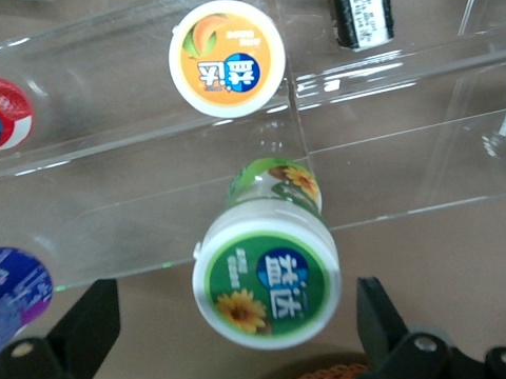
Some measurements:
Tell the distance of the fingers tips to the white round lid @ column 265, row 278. That's about 0.6 inches.
